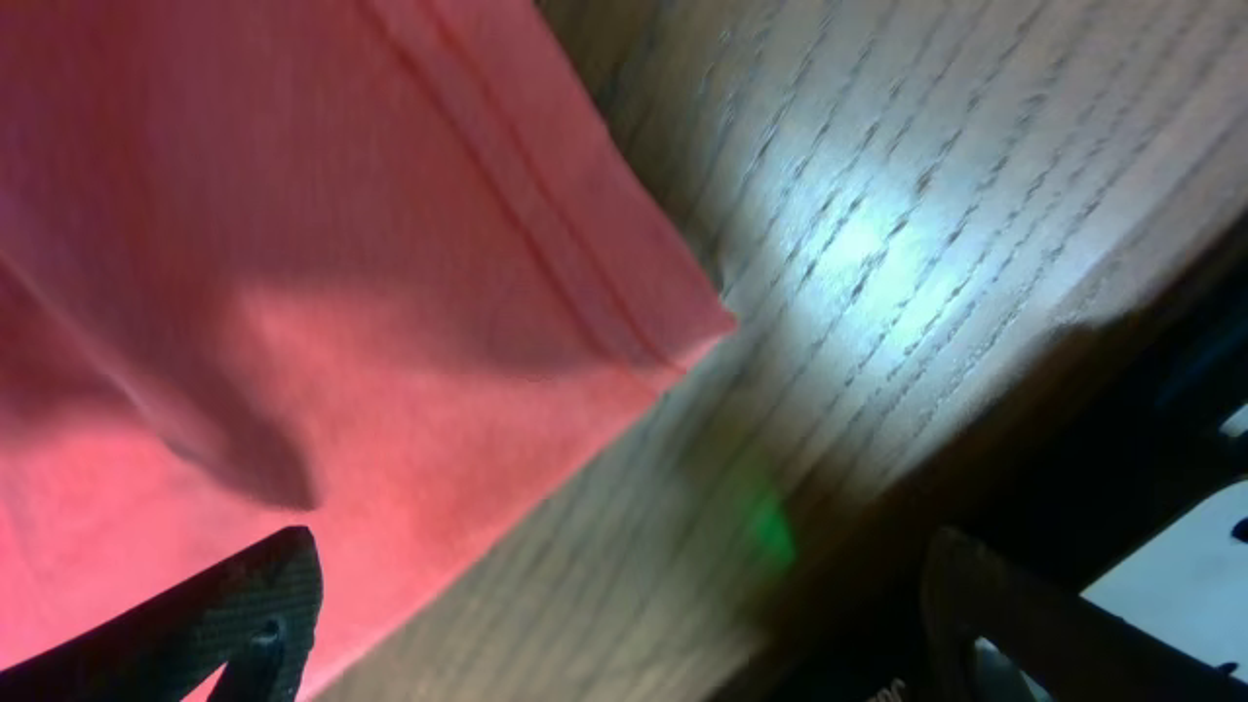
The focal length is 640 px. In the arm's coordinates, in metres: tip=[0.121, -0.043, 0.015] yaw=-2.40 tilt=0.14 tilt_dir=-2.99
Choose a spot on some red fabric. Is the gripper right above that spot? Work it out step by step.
Red fabric: pixel (357, 299)
Going straight down, the gripper lands at: (599, 452)
Gap right in the image ≈ -0.039 m
Gap up in the image ≈ 0.033 m
Image right, in the arm's axes = (cos(yaw), sin(yaw)) = (cos(-2.40), sin(-2.40)) = (-0.737, -0.675)
Image up, in the arm's axes = (-sin(yaw), cos(yaw)) = (0.675, -0.737)
Move = gap right × image right + gap up × image up = -0.039 × (-0.737, -0.675) + 0.033 × (0.675, -0.737) = (0.051, 0.002) m
Goal = tip + move = (0.121, -0.043) + (0.051, 0.002) = (0.172, -0.041) m
Distance to move = √(0.051² + 0.002²) = 0.051 m
Lined up (within 0.02 m)? 0.051 ≥ 0.02, so no
